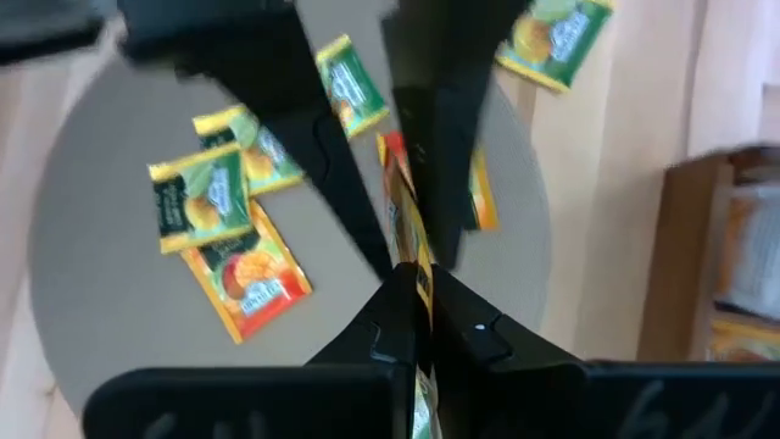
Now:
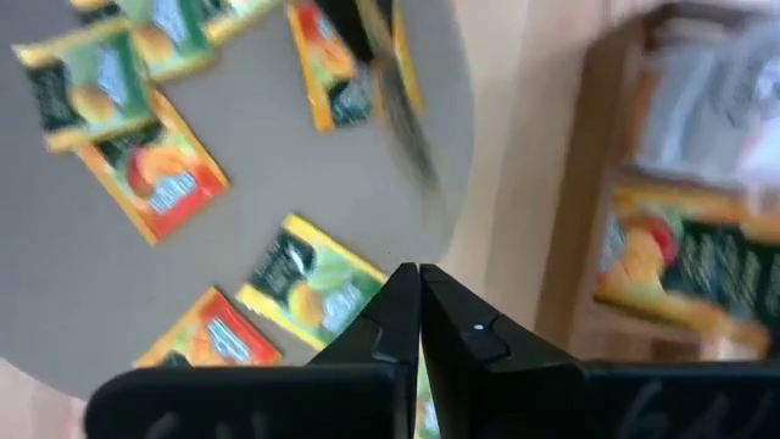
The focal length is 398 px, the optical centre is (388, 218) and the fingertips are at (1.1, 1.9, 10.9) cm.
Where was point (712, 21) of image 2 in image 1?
out of view
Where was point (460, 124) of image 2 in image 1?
[535, 250]
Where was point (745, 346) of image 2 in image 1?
out of view
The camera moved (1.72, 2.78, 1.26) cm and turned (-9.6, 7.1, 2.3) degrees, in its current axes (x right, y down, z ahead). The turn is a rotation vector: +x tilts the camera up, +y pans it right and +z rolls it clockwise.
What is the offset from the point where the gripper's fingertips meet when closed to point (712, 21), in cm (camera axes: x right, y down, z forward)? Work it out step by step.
In image 1: out of view, so can't triangulate
Depth ~ 18.0 cm
Right of the camera ~ 14.8 cm
Down from the camera ~ -9.0 cm
From the fingertips = (right, down, depth) - fingertips = (14.8, -9.0, 18.0) - (1.1, 1.9, 10.9) = (13.7, -10.9, 7.1) cm
Between the fingers? no
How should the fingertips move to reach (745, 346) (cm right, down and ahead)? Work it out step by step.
In image 1: out of view, so can't triangulate
Depth ~ 18.8 cm
Right of the camera ~ 17.1 cm
Down from the camera ~ 6.1 cm
From the fingertips = (right, down, depth) - fingertips = (17.1, 6.1, 18.8) - (1.1, 1.9, 10.9) = (16.0, 4.2, 7.9) cm
Between the fingers? no
